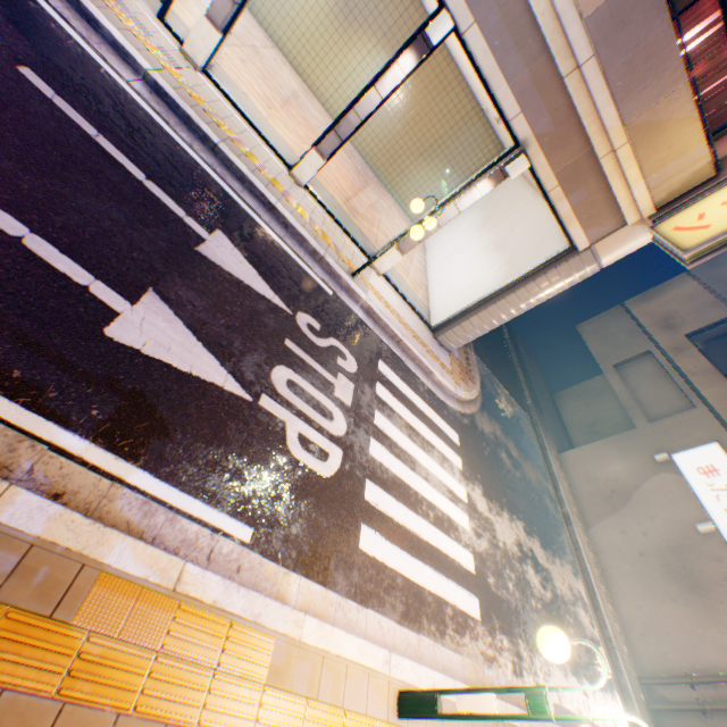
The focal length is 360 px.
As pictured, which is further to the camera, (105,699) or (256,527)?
(256,527)

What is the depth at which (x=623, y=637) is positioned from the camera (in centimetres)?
1137

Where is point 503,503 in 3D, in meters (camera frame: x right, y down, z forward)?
(3.71, 3.71, 9.62)

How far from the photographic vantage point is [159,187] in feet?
17.3

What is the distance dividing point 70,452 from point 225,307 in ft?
8.78

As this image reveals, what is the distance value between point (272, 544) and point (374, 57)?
50.5ft

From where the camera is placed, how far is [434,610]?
5520 millimetres

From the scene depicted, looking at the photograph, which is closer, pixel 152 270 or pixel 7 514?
pixel 7 514

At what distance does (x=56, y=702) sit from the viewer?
219 centimetres

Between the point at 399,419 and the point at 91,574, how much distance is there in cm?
556

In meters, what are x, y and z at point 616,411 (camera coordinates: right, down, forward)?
(14.50, 2.77, 20.86)

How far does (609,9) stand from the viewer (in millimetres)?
6082

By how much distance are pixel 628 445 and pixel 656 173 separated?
11.6 meters

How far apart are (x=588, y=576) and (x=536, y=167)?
484 inches

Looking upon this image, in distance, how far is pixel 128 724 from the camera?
7.79ft

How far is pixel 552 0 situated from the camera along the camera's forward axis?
6082 mm

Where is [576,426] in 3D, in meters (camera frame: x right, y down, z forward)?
(12.84, 3.80, 21.92)

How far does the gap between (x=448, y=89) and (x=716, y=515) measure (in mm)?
16961

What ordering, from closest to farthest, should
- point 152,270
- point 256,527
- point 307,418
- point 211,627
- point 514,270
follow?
1. point 211,627
2. point 256,527
3. point 152,270
4. point 307,418
5. point 514,270

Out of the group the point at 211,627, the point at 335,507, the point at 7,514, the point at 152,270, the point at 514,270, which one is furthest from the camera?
the point at 514,270

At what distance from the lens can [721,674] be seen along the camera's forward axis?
378 inches

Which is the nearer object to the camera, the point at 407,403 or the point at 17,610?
the point at 17,610

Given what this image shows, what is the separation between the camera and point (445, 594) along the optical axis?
19.4 feet
